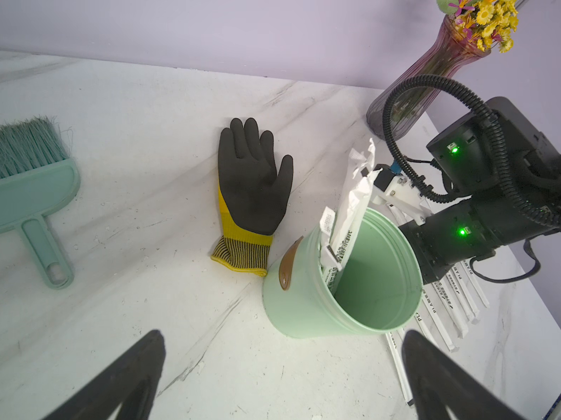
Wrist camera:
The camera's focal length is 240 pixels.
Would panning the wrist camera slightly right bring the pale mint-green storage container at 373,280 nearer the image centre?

Yes.

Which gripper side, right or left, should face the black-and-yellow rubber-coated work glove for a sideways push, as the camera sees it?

Left.

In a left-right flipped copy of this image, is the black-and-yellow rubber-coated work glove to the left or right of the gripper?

Right.

